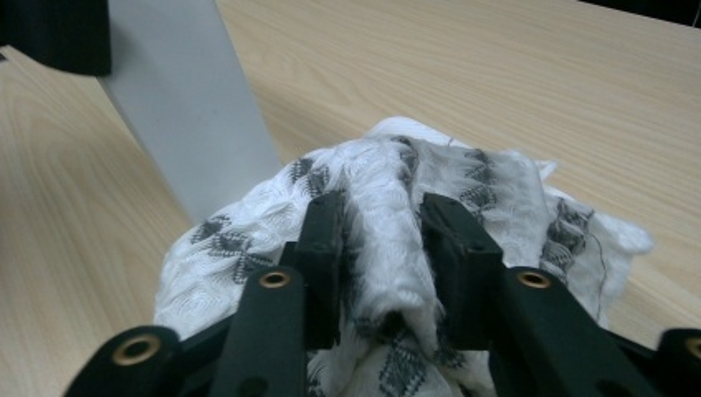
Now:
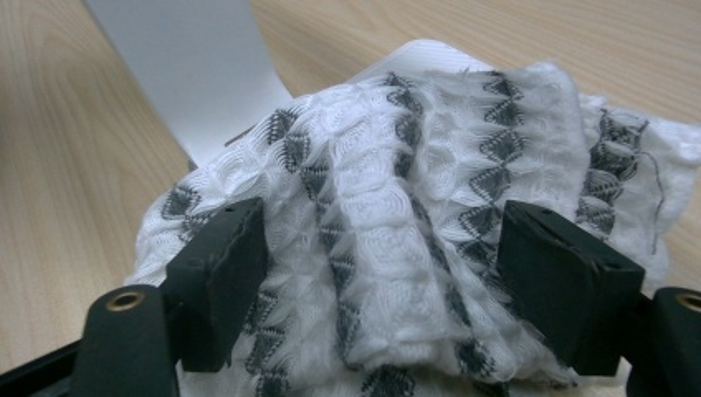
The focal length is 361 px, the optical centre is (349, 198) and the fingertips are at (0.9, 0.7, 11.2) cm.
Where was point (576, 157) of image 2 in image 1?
[538, 216]
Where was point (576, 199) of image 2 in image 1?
[538, 249]
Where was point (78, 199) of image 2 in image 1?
[83, 283]
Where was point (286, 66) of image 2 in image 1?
[273, 142]
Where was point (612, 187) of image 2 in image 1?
[566, 258]
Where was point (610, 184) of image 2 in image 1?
[565, 256]
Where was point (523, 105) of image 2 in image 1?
[496, 171]
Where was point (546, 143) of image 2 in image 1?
[514, 201]
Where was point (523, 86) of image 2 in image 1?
[496, 160]
